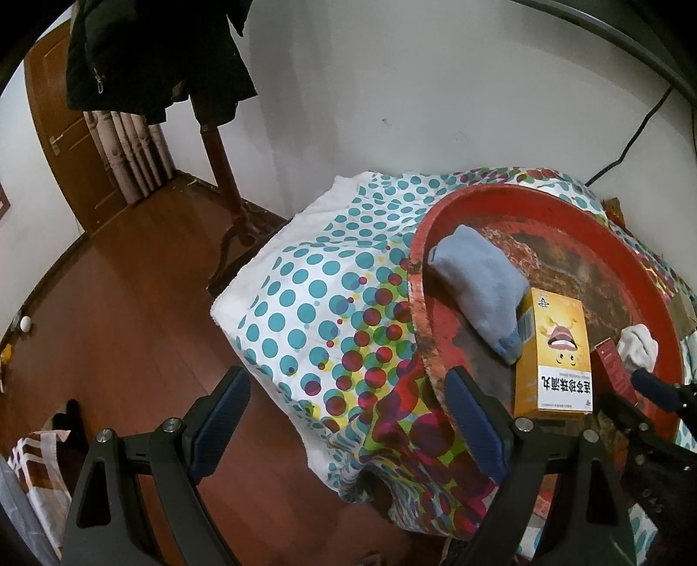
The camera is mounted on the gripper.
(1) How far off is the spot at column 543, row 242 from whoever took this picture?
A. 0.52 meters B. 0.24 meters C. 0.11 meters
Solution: B. 0.24 meters
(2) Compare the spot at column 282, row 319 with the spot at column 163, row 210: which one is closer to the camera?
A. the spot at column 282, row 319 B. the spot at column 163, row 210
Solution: A. the spot at column 282, row 319
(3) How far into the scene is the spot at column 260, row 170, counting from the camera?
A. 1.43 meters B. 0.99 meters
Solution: B. 0.99 meters
